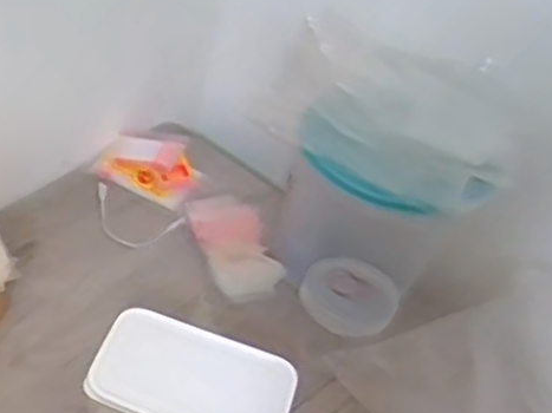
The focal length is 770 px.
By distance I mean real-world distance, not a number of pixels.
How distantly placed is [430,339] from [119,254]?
373 millimetres

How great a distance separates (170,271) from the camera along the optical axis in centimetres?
96.8

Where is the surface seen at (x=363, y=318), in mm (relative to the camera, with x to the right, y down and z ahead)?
(86, 122, 879)

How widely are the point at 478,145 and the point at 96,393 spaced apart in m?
0.465

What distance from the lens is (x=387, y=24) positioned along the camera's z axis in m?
1.085

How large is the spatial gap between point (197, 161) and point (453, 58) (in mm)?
326

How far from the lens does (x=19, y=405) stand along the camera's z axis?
77.8 centimetres

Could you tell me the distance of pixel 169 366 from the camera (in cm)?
75.0

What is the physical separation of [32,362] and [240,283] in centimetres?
27.5

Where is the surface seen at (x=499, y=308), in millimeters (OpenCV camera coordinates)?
(227, 116, 933)

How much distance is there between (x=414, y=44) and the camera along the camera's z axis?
1.073 m

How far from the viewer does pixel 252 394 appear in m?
0.758

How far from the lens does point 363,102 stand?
3.021ft

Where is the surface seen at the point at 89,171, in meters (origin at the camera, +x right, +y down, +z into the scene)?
(-0.257, -0.050, 1.056)

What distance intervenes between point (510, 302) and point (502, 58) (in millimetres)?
266

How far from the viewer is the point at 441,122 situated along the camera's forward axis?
0.914 m

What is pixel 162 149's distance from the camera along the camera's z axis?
1.075 m
